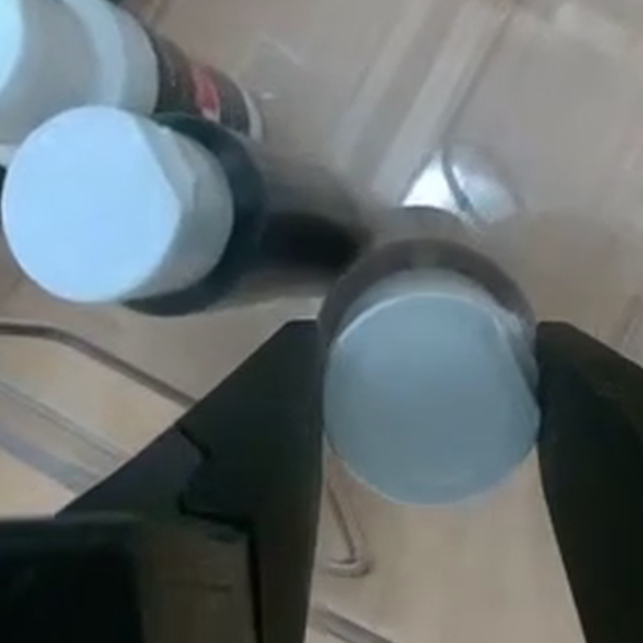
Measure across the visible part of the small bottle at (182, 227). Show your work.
Real size: about 2.9 cm
Edges: (169, 313), (199, 119)
Size in pixels = sqrt((199 - 169)^2 + (313 - 119)^2) = 196 px
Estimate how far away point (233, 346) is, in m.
0.216
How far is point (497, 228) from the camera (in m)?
0.205
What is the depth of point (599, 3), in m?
0.205
